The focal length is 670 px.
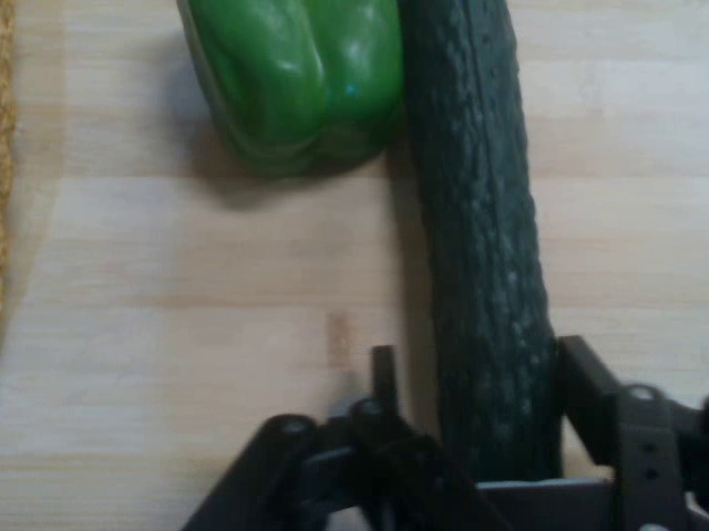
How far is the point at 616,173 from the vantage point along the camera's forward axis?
0.796 ft

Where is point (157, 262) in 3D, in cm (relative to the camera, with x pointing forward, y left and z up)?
(22.9, 6.7, 0.1)

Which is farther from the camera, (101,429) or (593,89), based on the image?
(593,89)

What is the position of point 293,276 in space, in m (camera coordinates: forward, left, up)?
(0.229, 0.021, -0.004)

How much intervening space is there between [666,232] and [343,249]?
113 millimetres

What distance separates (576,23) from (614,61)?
0.021 meters

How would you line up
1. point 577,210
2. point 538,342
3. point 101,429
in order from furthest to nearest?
point 577,210, point 101,429, point 538,342

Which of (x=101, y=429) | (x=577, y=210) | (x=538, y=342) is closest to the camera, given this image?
(x=538, y=342)

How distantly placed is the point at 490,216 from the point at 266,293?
0.080 m

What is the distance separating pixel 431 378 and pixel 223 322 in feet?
0.235

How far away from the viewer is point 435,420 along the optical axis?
0.216 m

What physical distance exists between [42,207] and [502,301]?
0.523ft

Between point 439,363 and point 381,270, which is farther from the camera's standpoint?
point 381,270

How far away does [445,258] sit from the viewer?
0.201m

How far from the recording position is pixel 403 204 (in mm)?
238

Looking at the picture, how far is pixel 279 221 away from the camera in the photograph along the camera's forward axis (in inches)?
9.24

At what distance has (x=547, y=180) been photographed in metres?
0.241

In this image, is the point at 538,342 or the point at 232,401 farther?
the point at 232,401

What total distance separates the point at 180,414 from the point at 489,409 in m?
0.099

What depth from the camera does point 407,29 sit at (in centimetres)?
21.4

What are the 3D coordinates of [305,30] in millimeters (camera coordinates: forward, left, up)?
(195, 14, 68)

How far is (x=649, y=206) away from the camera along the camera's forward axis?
23.9cm

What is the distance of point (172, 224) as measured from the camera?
23.4cm
